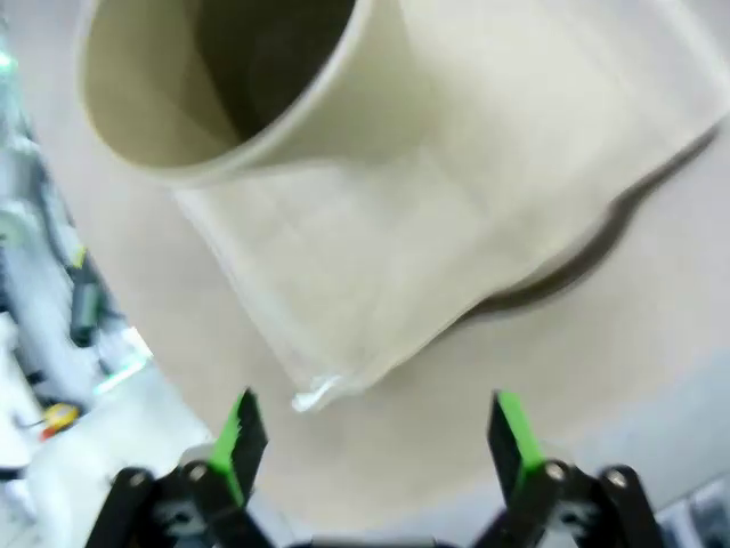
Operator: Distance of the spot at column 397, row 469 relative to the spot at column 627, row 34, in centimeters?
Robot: 32.5 centimeters.
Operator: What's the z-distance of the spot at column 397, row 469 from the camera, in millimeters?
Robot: 284 millimeters.
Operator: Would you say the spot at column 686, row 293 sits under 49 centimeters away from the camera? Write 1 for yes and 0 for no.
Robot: 1
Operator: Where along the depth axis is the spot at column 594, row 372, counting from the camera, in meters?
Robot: 0.226 meters.
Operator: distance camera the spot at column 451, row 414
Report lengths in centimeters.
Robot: 26.0 centimeters.
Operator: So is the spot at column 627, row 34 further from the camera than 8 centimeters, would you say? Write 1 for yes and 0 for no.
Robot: 1
